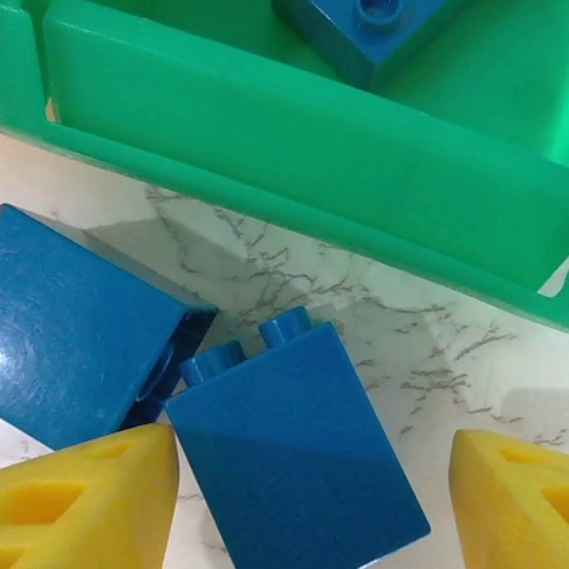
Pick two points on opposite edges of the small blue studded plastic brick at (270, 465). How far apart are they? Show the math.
Actual span ≈ 3.1 cm
Endpoints: (204, 497), (375, 415)
Span in the image = sqrt((375 - 204)^2 + (497 - 415)^2) = 190 px
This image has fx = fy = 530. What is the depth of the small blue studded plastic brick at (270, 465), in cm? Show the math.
Distance = focal length * actual span / span in the image = 530 * 3.1 / 190 = 8.6 cm
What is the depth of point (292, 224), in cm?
9.2
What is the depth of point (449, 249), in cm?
8.7
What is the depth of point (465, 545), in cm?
8.6
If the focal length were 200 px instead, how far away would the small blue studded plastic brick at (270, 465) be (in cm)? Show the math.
Distance = focal length * actual span / span in the image = 200 * 3.1 / 190 = 3.3 cm
